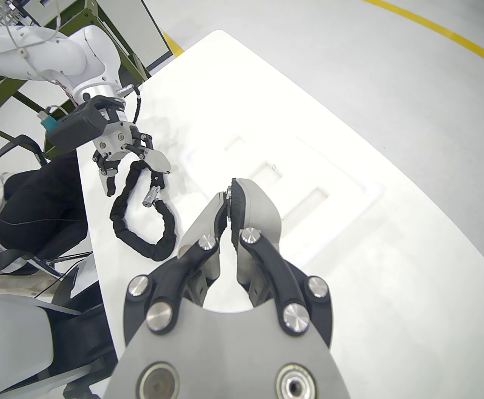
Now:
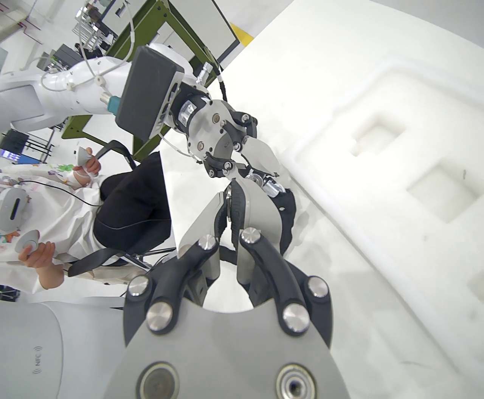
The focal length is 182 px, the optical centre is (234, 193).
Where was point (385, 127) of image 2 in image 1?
[243, 140]
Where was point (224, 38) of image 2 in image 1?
[157, 49]
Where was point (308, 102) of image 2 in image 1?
[205, 119]
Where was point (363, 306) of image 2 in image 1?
[227, 252]
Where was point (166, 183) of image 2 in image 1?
[82, 179]
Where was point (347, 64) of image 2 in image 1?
[231, 96]
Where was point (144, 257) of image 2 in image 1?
[56, 264]
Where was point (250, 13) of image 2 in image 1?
[185, 29]
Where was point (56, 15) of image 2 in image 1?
out of view
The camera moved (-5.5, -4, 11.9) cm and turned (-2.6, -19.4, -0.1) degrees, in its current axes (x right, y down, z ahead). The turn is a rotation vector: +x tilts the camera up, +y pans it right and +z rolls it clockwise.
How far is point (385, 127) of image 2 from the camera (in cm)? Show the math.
Same point in image 1: (243, 140)
Lens distortion: too large to triangulate
Estimated depth ≈ 21.3 cm
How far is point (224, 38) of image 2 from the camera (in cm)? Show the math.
Same point in image 1: (157, 49)
Lens distortion: too large to triangulate
Estimated depth ≈ 143.9 cm
